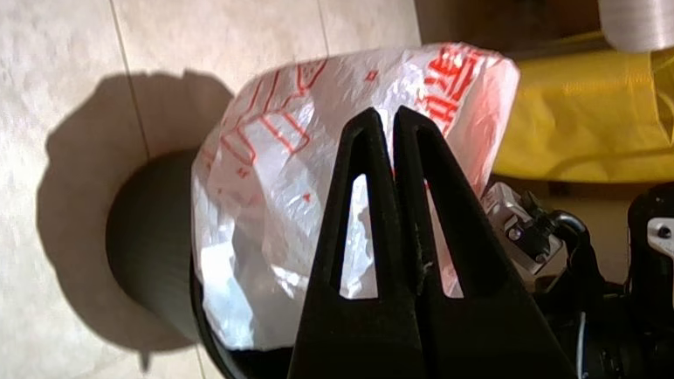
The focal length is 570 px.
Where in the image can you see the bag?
(277, 180)

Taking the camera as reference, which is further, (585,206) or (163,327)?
(585,206)

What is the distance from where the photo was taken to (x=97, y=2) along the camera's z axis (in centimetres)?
61.1

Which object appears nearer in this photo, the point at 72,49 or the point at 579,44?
the point at 72,49

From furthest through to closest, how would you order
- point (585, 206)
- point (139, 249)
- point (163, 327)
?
point (585, 206)
point (163, 327)
point (139, 249)

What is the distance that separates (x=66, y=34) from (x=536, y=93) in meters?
0.593

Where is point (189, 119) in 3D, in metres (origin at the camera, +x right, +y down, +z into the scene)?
(-0.182, -0.087, 0.691)

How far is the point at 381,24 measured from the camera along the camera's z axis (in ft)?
2.914

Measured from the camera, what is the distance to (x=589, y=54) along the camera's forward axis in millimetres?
719

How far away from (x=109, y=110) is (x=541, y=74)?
1.821 feet

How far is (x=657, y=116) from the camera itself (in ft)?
2.276

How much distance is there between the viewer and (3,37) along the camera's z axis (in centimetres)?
55.2

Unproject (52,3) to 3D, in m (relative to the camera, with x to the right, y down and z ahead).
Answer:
(-0.299, -0.196, 0.580)

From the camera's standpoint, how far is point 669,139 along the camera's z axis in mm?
723

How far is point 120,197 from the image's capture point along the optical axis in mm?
622

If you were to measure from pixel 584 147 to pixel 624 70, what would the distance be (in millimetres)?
133

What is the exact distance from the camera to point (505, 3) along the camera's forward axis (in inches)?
43.15

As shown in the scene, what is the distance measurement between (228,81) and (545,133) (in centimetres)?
45.1
